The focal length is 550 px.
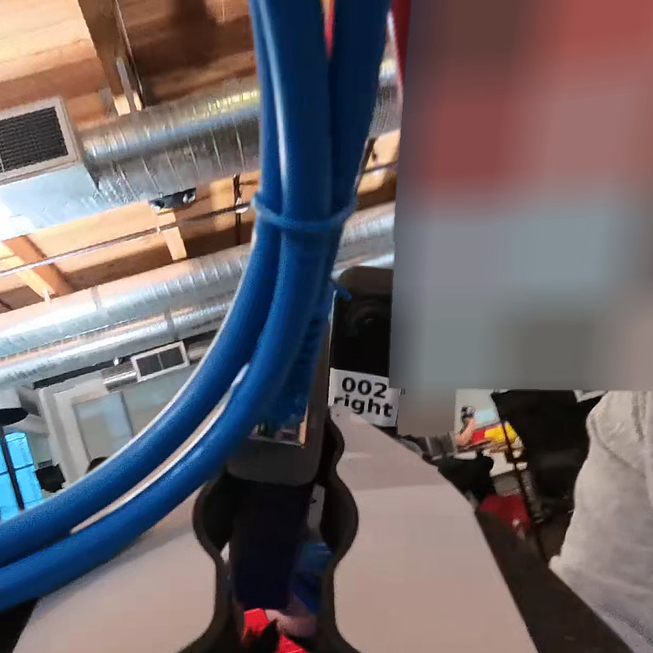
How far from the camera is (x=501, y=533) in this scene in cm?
8.7

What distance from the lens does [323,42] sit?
0.074m

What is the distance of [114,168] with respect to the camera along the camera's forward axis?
9.264 feet

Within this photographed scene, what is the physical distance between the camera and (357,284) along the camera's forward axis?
270 mm

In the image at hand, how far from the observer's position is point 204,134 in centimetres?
291.0

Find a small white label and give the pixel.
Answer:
(361,400)

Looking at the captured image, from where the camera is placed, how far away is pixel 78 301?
15.851ft

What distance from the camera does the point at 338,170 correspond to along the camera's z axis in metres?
0.081
